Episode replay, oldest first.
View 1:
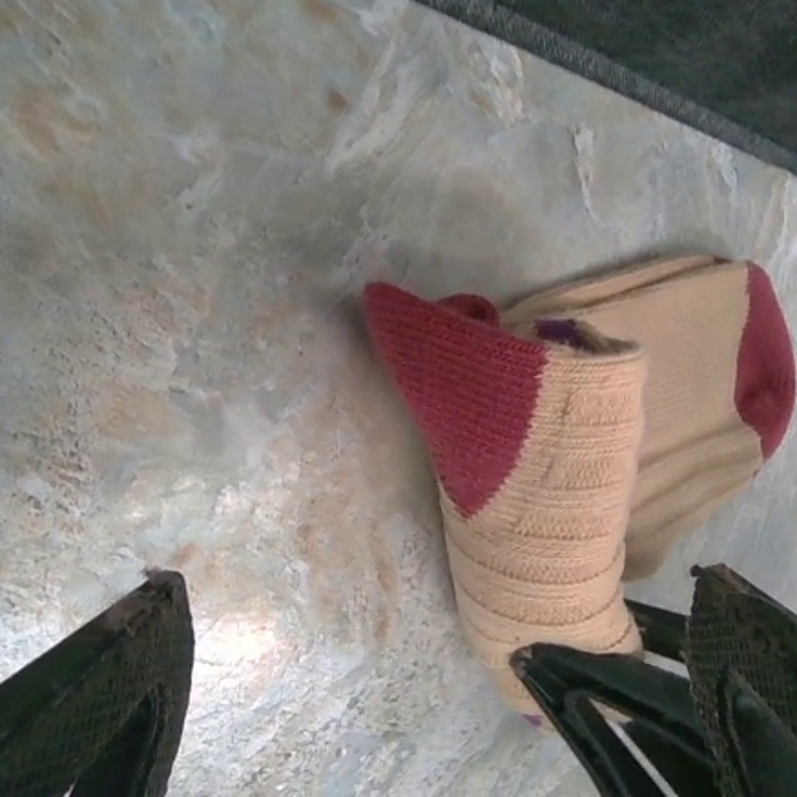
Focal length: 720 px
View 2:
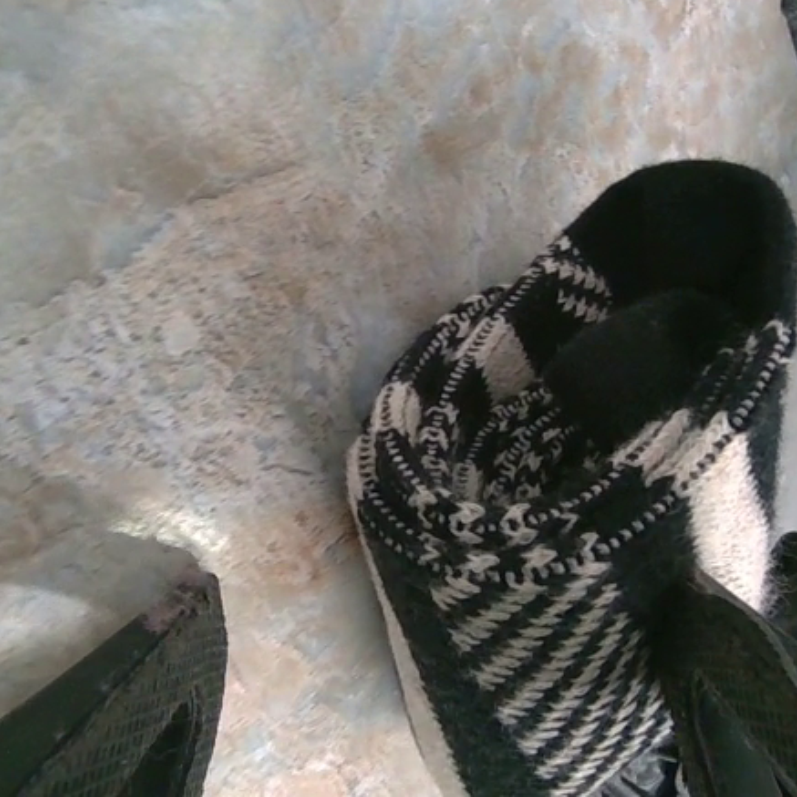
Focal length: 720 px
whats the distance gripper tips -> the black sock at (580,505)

2.7 cm

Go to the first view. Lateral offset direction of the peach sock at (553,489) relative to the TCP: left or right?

right

